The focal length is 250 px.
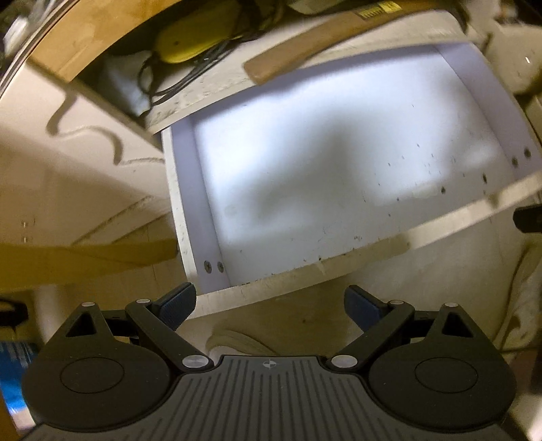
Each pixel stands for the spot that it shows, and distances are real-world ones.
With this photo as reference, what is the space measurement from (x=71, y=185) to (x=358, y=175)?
14.53 inches

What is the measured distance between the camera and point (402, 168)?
0.838 ft

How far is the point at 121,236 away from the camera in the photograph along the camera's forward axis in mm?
456

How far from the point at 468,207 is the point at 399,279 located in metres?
0.20

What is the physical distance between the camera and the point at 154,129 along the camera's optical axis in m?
0.24

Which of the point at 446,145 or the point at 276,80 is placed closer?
the point at 446,145

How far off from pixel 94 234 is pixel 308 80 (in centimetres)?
46.9

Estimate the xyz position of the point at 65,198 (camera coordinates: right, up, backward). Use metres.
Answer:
(-0.301, 0.043, -0.277)

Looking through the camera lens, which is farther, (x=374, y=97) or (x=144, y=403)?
(x=374, y=97)

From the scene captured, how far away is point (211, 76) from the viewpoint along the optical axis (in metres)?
0.23

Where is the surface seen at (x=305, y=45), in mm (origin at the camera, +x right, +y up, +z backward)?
(32, 170, -188)

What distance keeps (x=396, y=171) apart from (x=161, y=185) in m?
0.30

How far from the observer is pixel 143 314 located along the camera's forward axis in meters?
0.08

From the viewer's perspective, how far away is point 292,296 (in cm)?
35.9

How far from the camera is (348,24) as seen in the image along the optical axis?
7.15 inches

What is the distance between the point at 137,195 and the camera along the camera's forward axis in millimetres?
347

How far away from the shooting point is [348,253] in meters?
0.18

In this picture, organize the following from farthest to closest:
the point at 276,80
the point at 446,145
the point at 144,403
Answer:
the point at 276,80 > the point at 446,145 > the point at 144,403

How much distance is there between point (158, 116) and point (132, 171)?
0.07m

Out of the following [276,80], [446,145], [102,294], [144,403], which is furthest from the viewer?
[102,294]

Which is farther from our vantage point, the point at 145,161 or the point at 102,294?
the point at 102,294

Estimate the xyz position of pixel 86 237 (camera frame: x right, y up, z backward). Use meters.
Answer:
(-0.372, -0.019, -0.408)

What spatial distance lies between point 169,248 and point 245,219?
18.9cm
